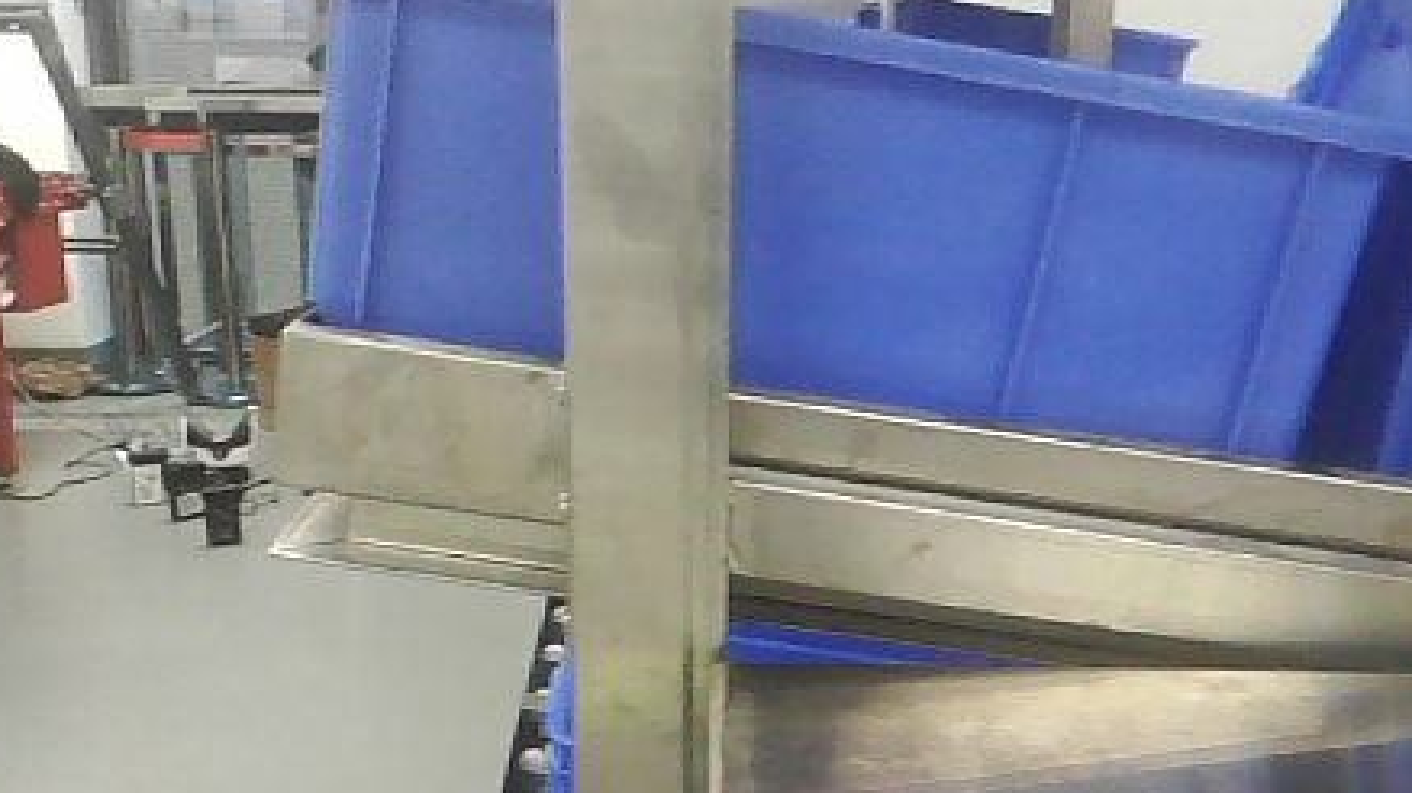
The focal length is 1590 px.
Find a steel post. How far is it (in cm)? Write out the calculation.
Location: (649, 349)
Edges: (565, 402), (726, 402)
Size in pixels = 726 - 565 = 161 px
Physical size ~ 6.2 cm
Distance from the camera = focal length * physical size / size in pixels = 1590 * 6.2 / 161 = 61.2 cm
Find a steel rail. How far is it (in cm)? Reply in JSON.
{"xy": [1042, 491], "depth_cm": 67.5}
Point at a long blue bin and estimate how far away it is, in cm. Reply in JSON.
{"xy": [1042, 220], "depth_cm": 68.0}
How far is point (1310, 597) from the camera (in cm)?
65.0
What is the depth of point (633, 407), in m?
0.614
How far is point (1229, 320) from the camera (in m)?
0.689
